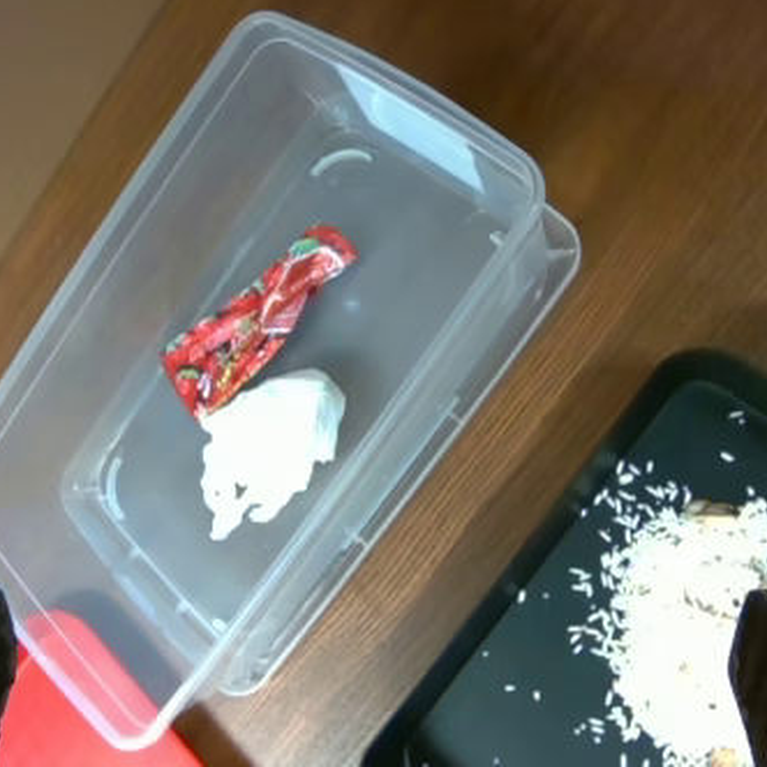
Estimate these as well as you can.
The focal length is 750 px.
Suppose a hand presses on the camera-view right side of the red wrapper at pixel (252,319) and shoves it sideways; will the red wrapper at pixel (252,319) go away from the gripper or toward the gripper?
[A] away from the gripper [B] toward the gripper
Answer:
[A]
Suppose another picture is butted against this photo's left edge. Is the red wrapper at pixel (252,319) nearer that shared border than the opposite edge?
[A] yes [B] no
Answer:
[A]
If you ran np.flipud on the photo, which side would the black tray at pixel (553,664) appear on, left or right?
[A] right [B] left
Answer:
[A]
